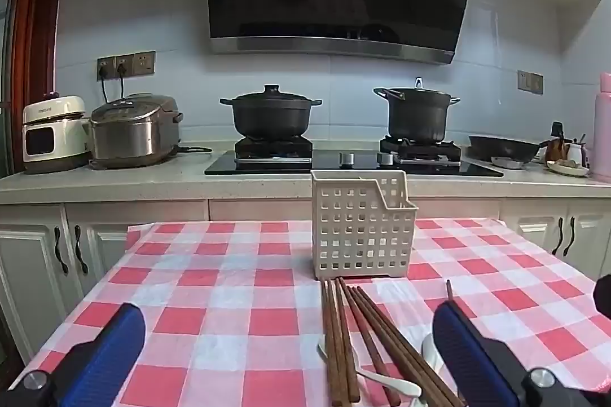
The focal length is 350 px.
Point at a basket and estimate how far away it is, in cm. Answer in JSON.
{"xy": [364, 215], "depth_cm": 46.6}
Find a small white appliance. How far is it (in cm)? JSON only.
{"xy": [57, 126], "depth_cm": 88.5}
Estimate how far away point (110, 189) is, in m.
0.718
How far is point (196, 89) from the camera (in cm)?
123.0
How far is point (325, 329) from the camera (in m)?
0.360
